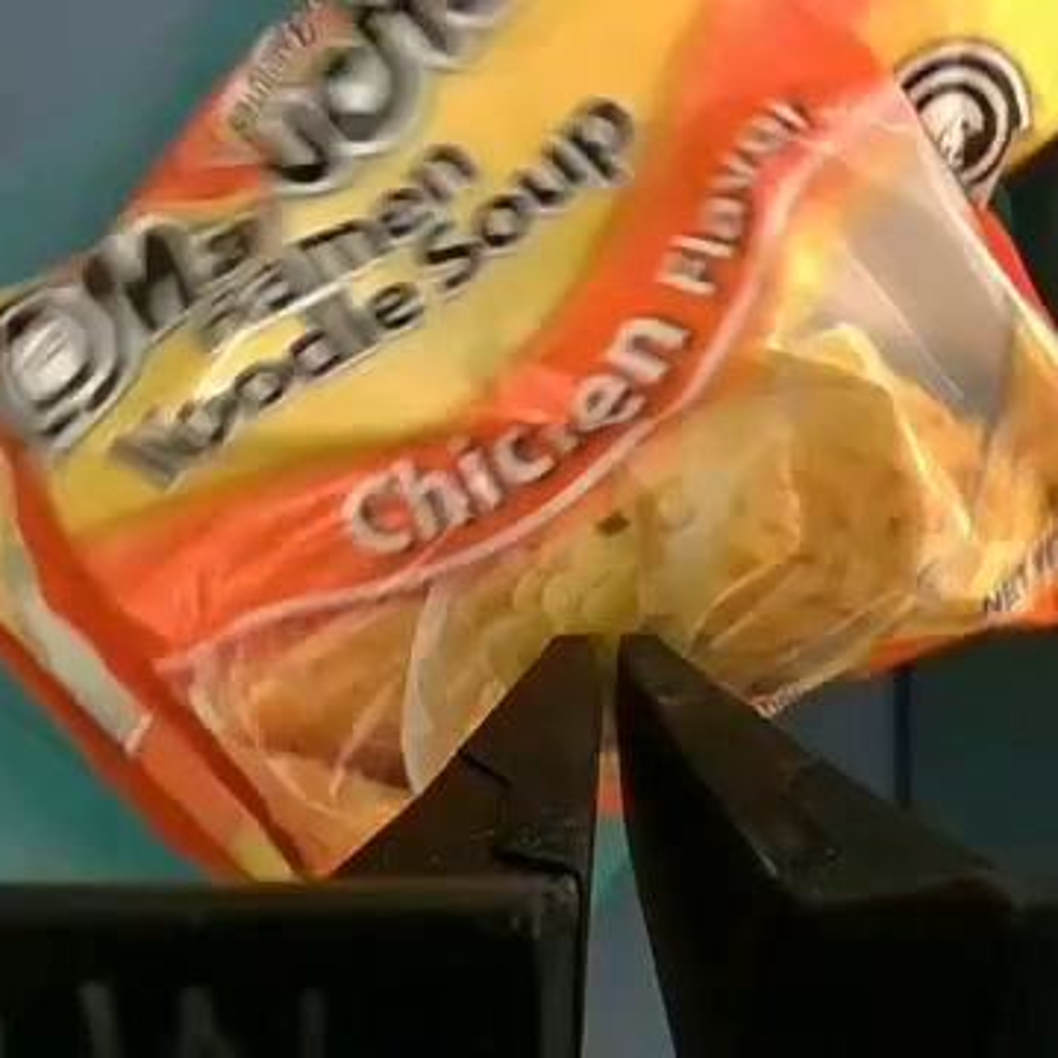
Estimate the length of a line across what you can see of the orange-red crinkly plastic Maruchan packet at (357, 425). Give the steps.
Physical span ≈ 12.3 cm
Endpoints: (0, 550), (975, 212)
Span in pixels = sqrt((975 - 0)^2 + (550 - 212)^2) = 1032 px
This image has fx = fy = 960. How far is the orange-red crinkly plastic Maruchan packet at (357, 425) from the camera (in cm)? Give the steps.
Depth = focal length * physical span / span in pixels = 960 * 12.3 / 1032 = 11.4 cm
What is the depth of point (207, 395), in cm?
11.3
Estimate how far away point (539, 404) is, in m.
0.108
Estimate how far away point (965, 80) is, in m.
0.136
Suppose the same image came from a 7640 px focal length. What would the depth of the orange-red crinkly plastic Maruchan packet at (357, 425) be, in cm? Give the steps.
Depth = focal length * physical span / span in pixels = 7640 * 12.3 / 1032 = 91.1 cm
